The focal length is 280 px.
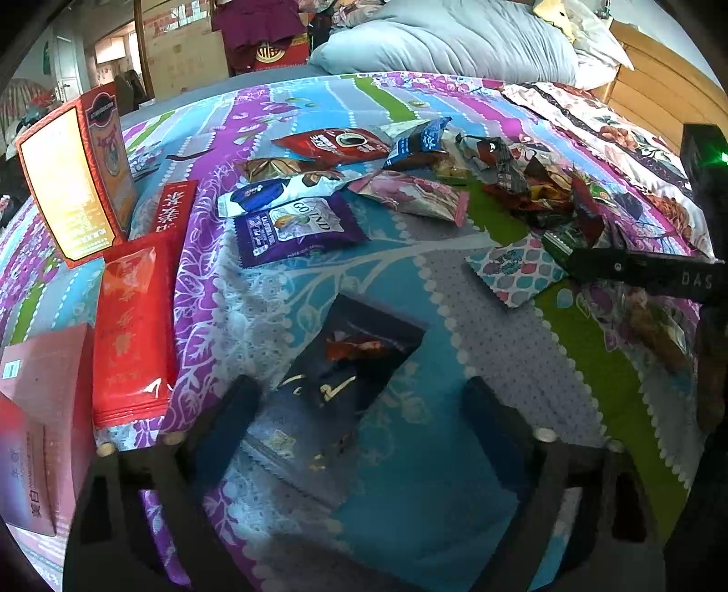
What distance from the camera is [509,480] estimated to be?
0.202 feet

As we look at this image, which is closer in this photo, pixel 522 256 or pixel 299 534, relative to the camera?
pixel 299 534

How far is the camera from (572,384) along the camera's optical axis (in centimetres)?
11.0

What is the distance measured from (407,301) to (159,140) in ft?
1.54

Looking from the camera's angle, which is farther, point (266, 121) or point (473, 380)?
point (266, 121)

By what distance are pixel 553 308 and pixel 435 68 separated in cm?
79.7

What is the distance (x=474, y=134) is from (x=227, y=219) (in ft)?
1.11

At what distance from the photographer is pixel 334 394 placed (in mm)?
100

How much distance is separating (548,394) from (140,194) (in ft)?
1.18

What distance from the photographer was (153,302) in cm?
11.5

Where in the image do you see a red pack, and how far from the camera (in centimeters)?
[132,337], 10.3 centimeters

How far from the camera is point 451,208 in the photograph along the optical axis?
18.1 centimetres

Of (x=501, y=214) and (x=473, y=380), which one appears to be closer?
(x=473, y=380)

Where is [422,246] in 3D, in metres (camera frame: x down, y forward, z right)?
(-0.036, 0.169, 0.037)

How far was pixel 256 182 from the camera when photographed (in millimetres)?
174

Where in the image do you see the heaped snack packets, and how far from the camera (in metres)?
[523,182], 0.177 metres

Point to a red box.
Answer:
(73, 182)

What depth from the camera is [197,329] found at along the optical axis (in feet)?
0.38

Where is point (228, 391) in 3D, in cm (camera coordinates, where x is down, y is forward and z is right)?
(3.2, 9.0, -4.9)

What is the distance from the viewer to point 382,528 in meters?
0.08

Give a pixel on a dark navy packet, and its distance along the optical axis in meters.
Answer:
(351, 360), 0.104 meters
